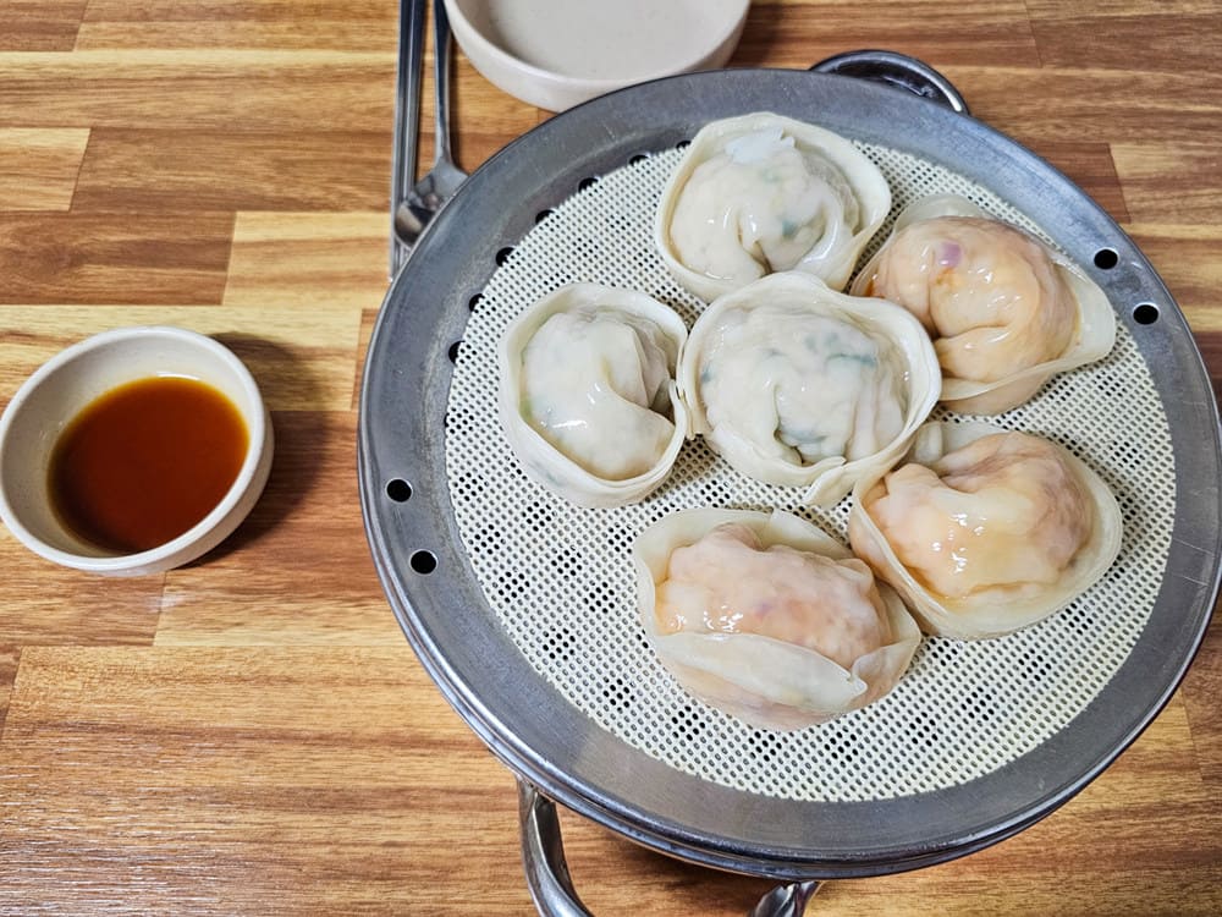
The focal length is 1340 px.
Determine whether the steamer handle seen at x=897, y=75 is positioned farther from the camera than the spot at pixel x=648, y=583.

yes

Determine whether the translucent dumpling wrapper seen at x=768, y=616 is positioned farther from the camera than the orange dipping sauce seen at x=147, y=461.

no

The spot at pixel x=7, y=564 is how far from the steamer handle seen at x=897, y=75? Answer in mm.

329 millimeters

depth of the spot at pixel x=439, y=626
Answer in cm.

33.3 centimeters

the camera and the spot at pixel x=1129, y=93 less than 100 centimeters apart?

yes

